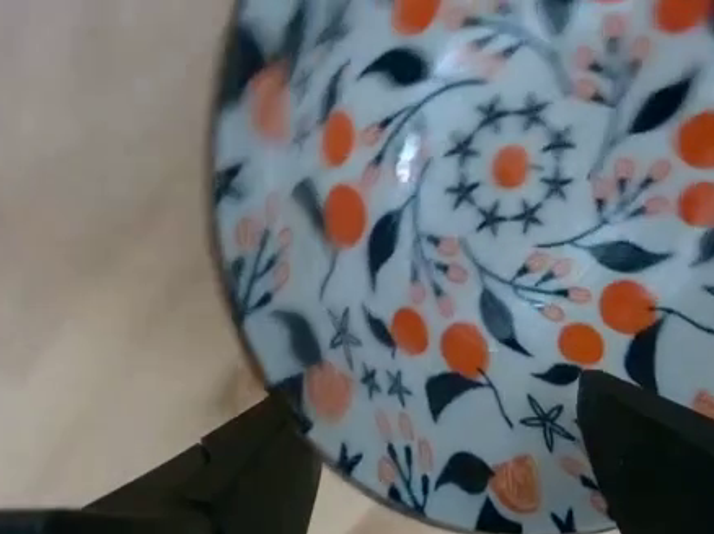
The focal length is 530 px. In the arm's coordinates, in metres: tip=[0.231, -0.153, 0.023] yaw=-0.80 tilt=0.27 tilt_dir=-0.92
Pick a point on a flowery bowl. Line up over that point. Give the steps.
Flowery bowl: pixel (558, 246)
Spot straight below the gripper: (390, 304)
Error right in the picture ≈ 0.039 m
Error up in the picture ≈ 0.020 m
Picture right, in the arm's axes = (cos(yaw), sin(yaw)) = (cos(-0.80), sin(-0.80)) = (0.697, -0.717)
Picture up, in the arm's axes = (-sin(yaw), cos(yaw)) = (0.717, 0.697)
Move = error right · picture right + error up · picture up = 0.039 · (0.697, -0.717) + 0.020 · (0.717, 0.697) = (0.042, -0.014) m
New position = tip + move = (0.231, -0.153) + (0.042, -0.014) = (0.273, -0.167) m
Distance to move = √(0.042² + (-0.014)²) = 0.044 m
Already lined up (within 0.02 m)? 0.044 ≥ 0.02, so no
